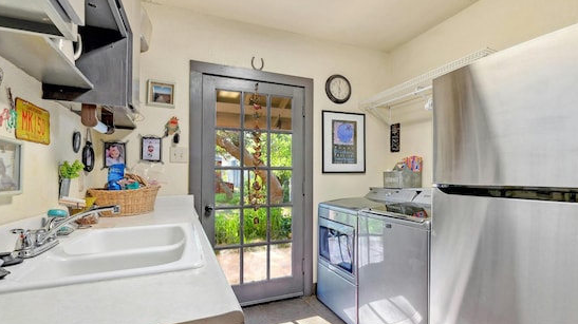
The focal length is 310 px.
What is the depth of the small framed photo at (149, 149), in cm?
230.7
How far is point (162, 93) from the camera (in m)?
2.34
